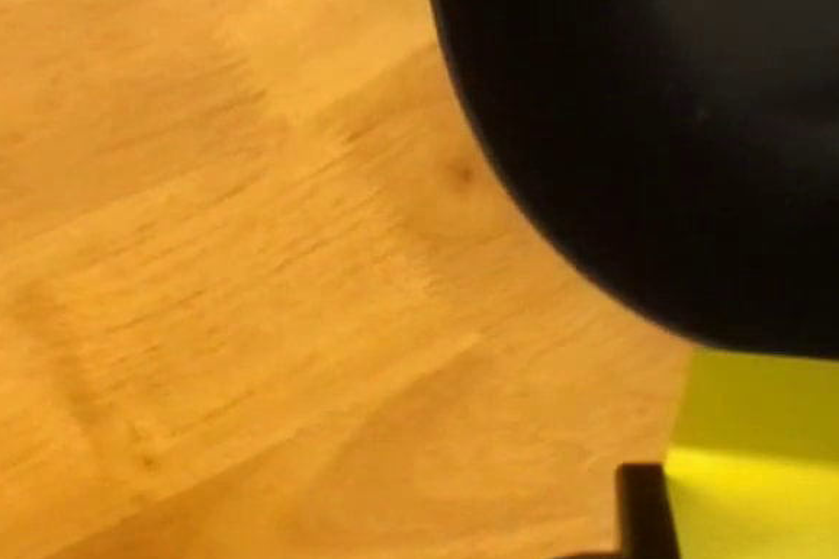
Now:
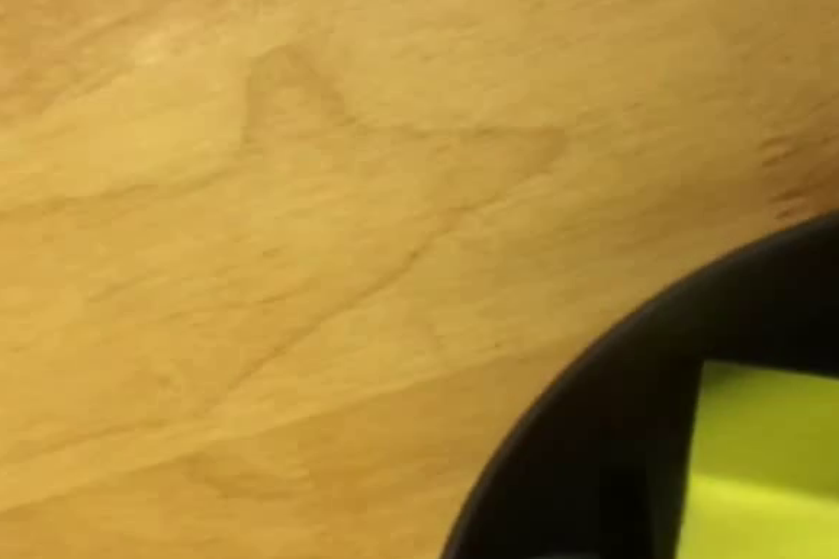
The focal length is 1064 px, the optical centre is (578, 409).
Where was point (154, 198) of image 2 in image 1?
out of view
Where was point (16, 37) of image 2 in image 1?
out of view
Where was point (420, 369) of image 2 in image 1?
out of view
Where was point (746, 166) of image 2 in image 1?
out of view
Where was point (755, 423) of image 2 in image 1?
moved
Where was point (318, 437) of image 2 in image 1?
out of view
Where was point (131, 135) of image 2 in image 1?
out of view
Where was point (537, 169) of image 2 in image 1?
out of view
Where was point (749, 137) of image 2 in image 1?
out of view
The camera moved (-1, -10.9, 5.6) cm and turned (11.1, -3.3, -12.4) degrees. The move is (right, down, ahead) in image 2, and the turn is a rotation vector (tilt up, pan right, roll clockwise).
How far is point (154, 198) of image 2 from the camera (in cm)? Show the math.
Match in image 1: out of view, so can't triangulate
Estimated depth: about 22.8 cm
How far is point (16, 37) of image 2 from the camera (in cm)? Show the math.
Match in image 1: out of view, so can't triangulate
Estimated depth: about 22.5 cm
